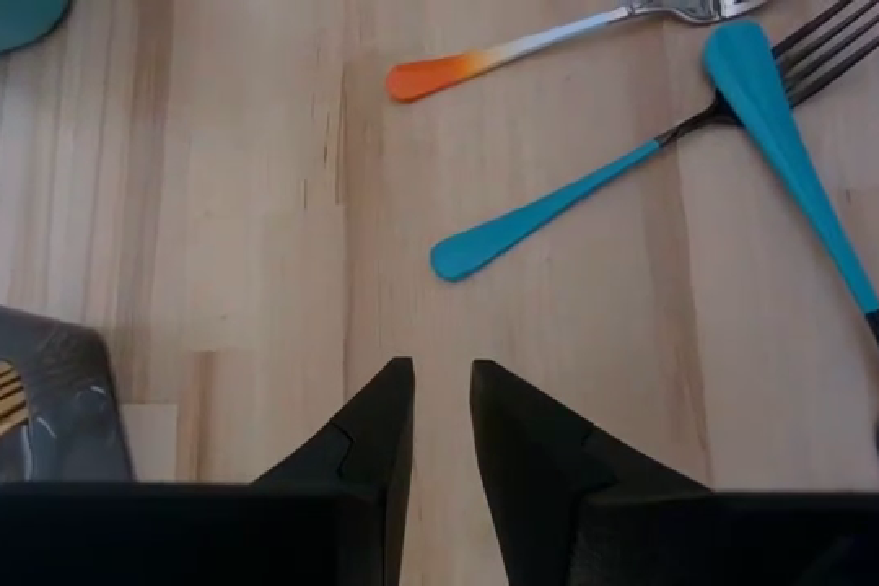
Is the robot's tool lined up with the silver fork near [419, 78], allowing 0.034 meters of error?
nope
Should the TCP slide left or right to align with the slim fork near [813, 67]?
right
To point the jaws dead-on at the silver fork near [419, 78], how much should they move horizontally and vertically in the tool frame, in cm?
left 0.3 centimeters, up 6.8 centimeters
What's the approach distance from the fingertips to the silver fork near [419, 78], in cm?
about 16.2 centimeters
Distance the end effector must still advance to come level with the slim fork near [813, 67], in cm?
about 10.4 centimeters
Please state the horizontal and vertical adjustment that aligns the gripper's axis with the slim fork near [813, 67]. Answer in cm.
right 13.4 centimeters, up 6.9 centimeters
